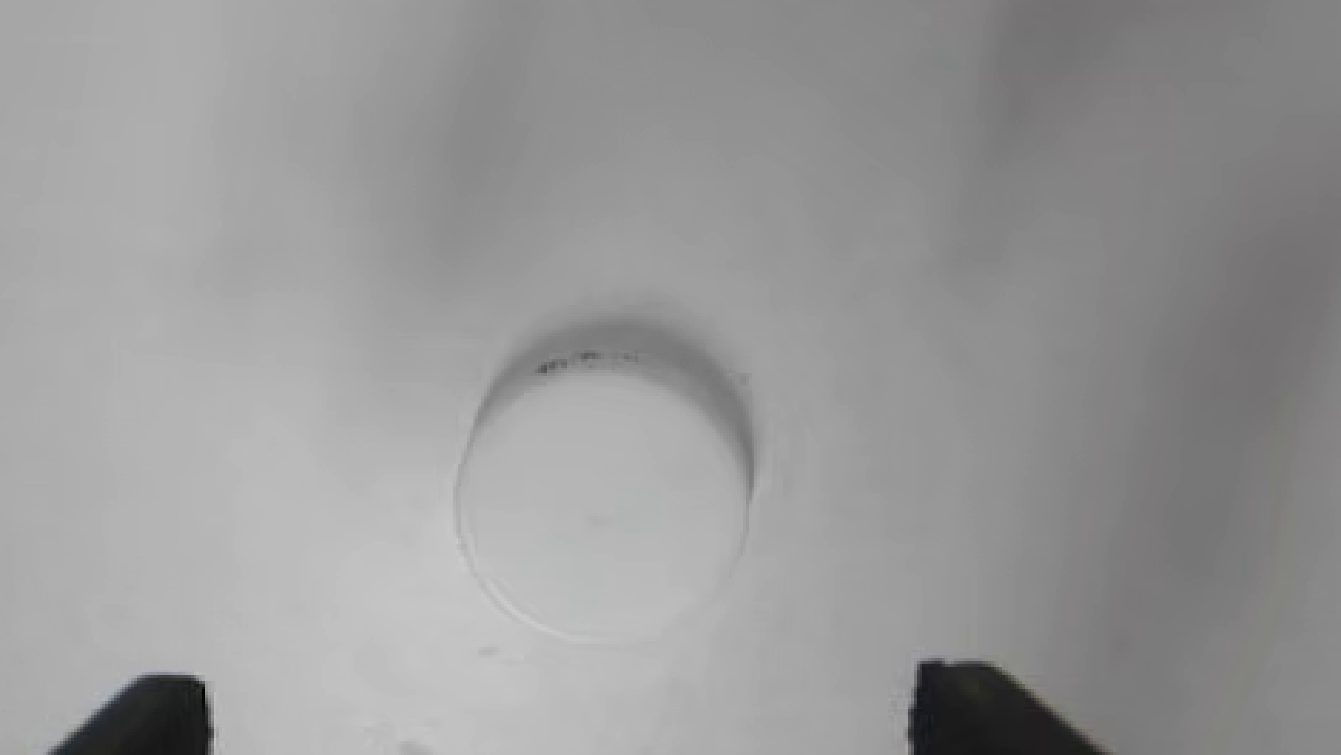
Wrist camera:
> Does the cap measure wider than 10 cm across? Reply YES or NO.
NO.
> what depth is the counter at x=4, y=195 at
Approximately 19.0 cm.
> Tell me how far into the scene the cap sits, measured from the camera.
Approximately 19.6 cm.
